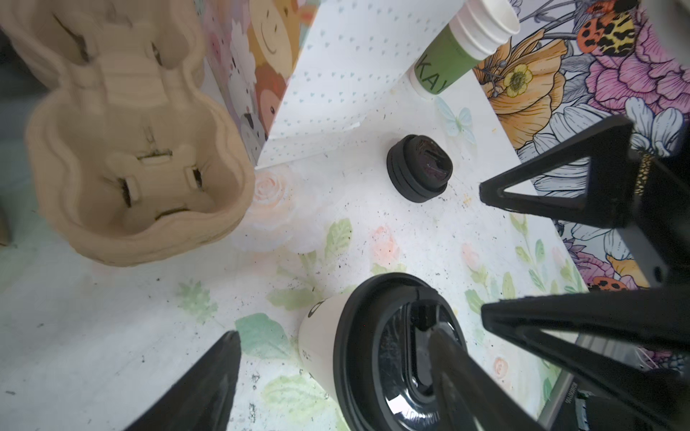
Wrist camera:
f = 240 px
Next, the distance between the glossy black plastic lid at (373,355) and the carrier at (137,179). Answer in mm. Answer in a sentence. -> The estimated distance from the carrier at (137,179) to the glossy black plastic lid at (373,355) is 192 millimeters.
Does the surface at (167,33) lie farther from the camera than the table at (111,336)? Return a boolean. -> true
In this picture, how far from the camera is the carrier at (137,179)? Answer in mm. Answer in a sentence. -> Relative to the camera, the carrier at (137,179) sits at a depth of 175 millimeters.
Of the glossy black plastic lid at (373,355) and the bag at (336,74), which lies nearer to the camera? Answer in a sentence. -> Of the bag at (336,74) and the glossy black plastic lid at (373,355), the one nearer the lens is the glossy black plastic lid.
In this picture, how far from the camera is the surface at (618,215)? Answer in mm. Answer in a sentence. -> The z-distance from the camera to the surface at (618,215) is 152 millimeters.
